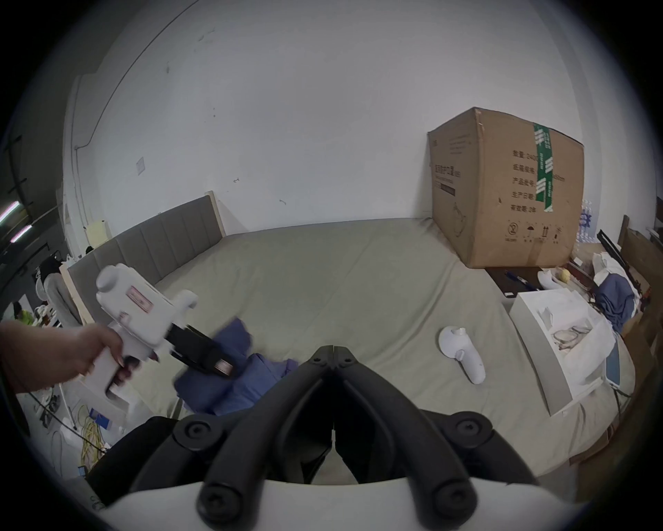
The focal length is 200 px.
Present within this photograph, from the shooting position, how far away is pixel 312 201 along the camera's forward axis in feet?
3.856

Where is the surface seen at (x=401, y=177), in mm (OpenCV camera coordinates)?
(391, -496, 986)

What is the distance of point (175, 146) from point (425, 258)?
1.999 m

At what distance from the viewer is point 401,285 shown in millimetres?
522

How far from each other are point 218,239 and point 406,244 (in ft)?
4.319

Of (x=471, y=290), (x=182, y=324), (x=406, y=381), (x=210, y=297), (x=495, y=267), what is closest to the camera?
(x=182, y=324)

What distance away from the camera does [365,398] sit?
0.209ft

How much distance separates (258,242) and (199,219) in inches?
22.17

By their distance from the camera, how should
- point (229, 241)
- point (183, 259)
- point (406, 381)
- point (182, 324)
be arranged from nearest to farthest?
point (182, 324), point (406, 381), point (183, 259), point (229, 241)

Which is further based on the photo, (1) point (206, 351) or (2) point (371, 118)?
(2) point (371, 118)

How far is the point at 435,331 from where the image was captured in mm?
363

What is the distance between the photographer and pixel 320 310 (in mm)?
486

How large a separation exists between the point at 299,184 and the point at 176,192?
1.233m

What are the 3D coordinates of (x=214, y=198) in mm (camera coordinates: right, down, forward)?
(-904, -518, 1298)

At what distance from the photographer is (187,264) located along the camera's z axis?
0.980m

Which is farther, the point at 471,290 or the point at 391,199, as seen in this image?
the point at 391,199

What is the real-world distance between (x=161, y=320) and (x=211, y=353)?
87 millimetres

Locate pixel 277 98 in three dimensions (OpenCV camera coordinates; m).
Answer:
(-0.328, -1.015, 0.880)

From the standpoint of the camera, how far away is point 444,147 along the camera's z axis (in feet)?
2.103

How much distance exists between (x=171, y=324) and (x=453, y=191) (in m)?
0.886

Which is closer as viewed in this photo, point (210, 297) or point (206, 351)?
point (206, 351)

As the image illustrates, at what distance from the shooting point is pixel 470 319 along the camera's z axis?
0.362m

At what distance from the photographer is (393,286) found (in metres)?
0.524
